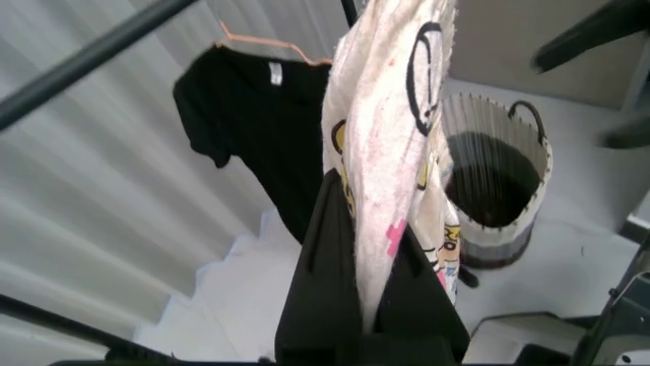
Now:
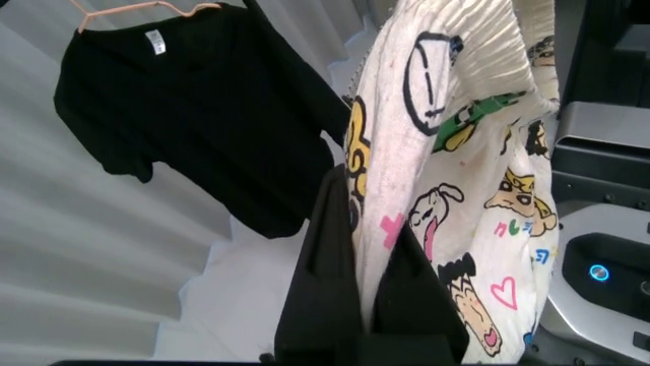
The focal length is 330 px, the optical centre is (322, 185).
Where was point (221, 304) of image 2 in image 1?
[234, 296]
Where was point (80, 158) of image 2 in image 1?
[151, 129]
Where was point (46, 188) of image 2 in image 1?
[115, 149]
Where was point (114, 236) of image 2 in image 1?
[158, 206]
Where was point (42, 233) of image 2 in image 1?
[99, 187]
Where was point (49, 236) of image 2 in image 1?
[104, 191]
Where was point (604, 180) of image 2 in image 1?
out of view
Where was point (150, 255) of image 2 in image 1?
[183, 232]
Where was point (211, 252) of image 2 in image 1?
[236, 243]
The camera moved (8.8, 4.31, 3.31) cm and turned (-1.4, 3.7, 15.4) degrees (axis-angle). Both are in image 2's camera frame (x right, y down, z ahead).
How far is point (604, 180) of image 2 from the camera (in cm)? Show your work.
Same point in image 1: out of view, so can't triangulate
Depth by eye: about 34.3 cm
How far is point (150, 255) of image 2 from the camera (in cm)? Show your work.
Same point in image 1: (183, 232)
Lens distortion: small
With the camera's turn undone = (183, 232) rotated by (1.4, -3.7, -15.4) degrees = (175, 264)
Disparity in x = 175 - 150 = 25 px
Pixels from centre = 175 - 322 = -147 px
Depth = (focal length * move right - pixels from centre * move ahead) / disparity = (330 * 8.8 - (-147) * 3.31) / 25 = (2904 - (-486.57)) / 25 = 3390.57 / 25 = 135.6 cm
